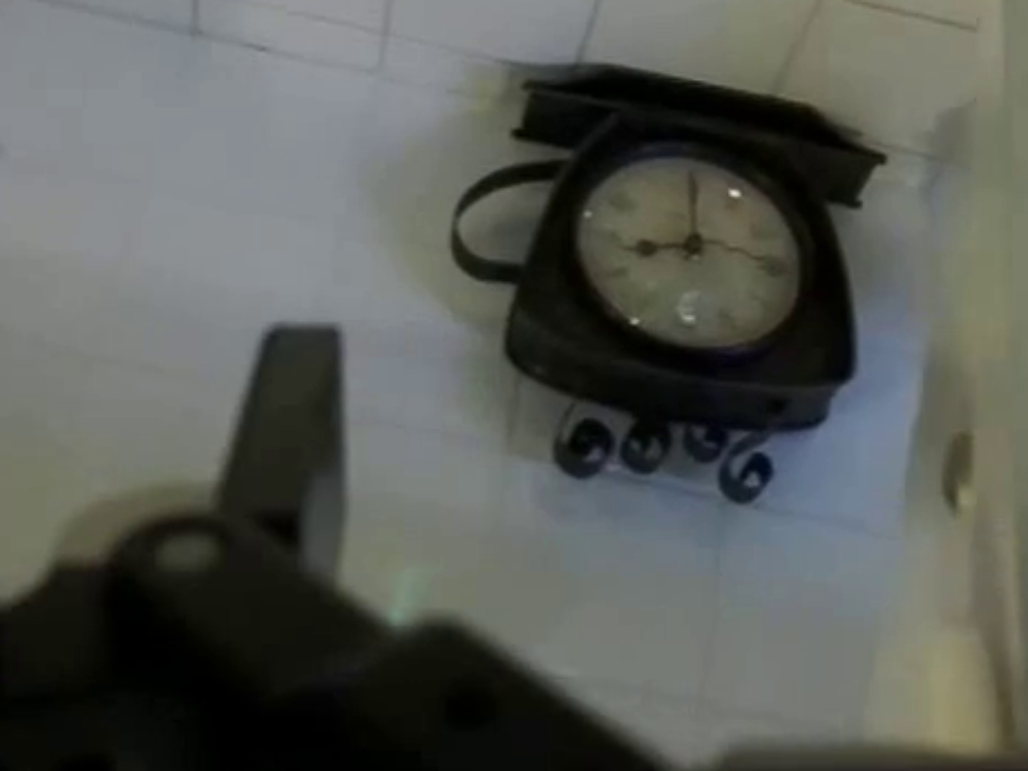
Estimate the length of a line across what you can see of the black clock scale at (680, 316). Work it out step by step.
Physical span ≈ 21.7 cm
Opposite edges: (452, 247), (851, 313)
Apparent span = √((851 - 452)² + (313 - 247)²) = 404 px
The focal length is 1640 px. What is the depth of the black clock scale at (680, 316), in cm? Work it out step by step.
Depth = focal length × physical span / apparent span = 1640 × 21.7 / 404 = 88.1 cm
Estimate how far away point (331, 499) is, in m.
0.138
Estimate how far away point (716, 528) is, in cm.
84.9
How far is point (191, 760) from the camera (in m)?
0.114
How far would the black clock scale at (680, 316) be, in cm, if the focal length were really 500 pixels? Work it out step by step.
Depth = focal length × physical span / apparent span = 500 × 21.7 / 404 = 26.9 cm
